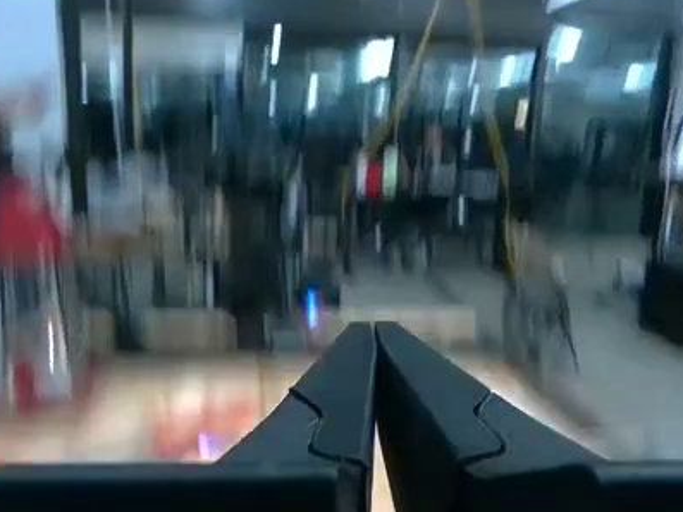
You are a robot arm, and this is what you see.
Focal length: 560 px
Work out how far pixel x=166, y=76 is from the camera's viewpoint.
(A) 5 ft (B) 3 ft (C) 12 ft (D) 24 ft
=> (C)
What's the straight distance from pixel x=572, y=354 over to pixel x=678, y=98?
(A) 7 ft (B) 3 ft (C) 13 ft
=> (A)
Find the depth of pixel x=671, y=152.
(A) 13 ft (B) 38 ft (C) 19 ft (D) 26 ft
=> (A)
Answer this for the image: pixel x=675, y=117 closer to the camera than pixel x=572, y=354?
(A) No (B) Yes
=> (A)
How far does pixel x=678, y=98 lie from the point of view of this shot?
(A) 13 ft (B) 34 ft (C) 21 ft
=> (A)
How far apart are pixel x=568, y=186 and pixel x=671, y=152 in real space, point to point? Roughly is fine.
=> 2 ft.
What depth would a depth sensor at the camera report for pixel x=568, y=186?
(A) 9 ft (B) 14 ft
=> (B)
